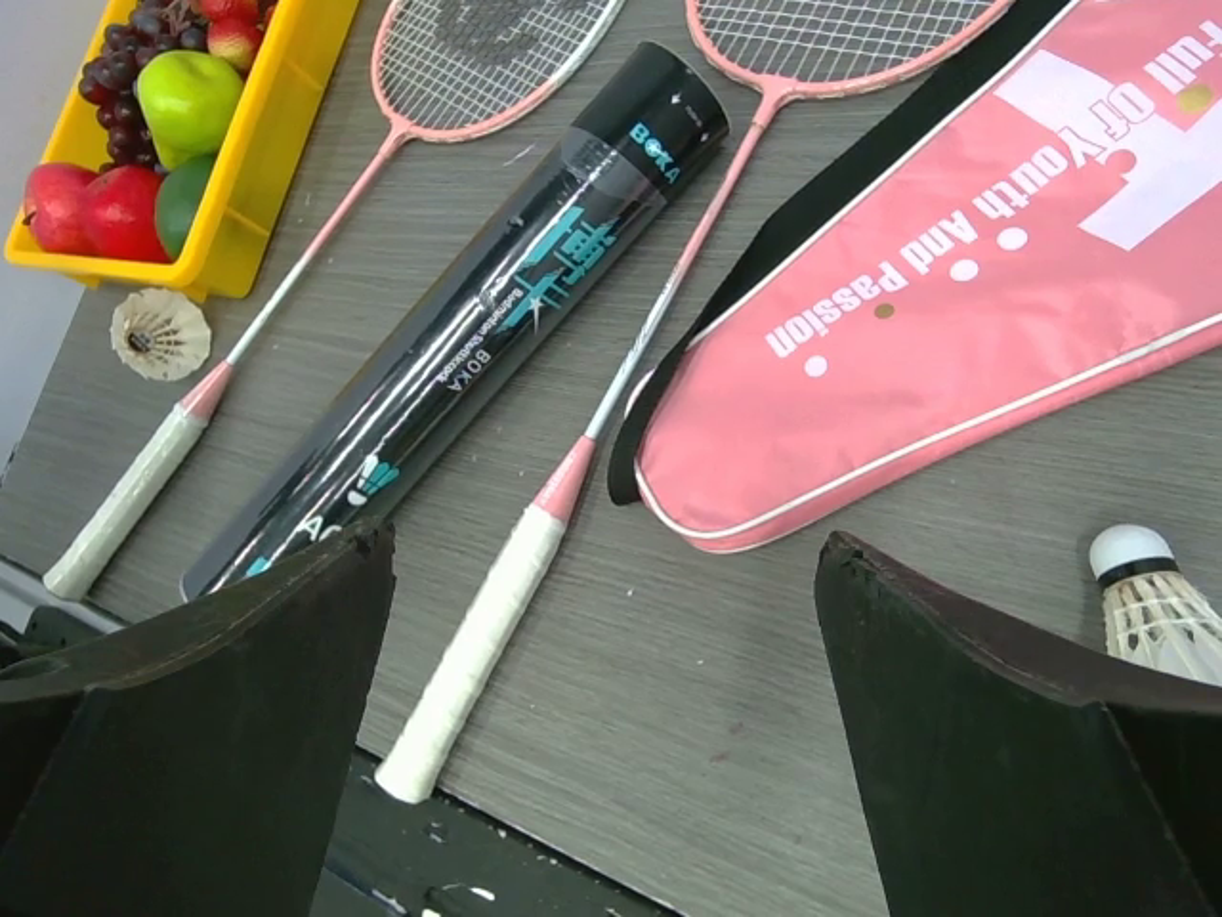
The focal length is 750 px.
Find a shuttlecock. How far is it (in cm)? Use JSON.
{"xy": [159, 329], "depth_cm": 55.3}
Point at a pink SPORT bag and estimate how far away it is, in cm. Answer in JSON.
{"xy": [1007, 256], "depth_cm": 32.6}
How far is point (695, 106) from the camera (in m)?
0.378
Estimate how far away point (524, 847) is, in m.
0.365
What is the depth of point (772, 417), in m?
0.345
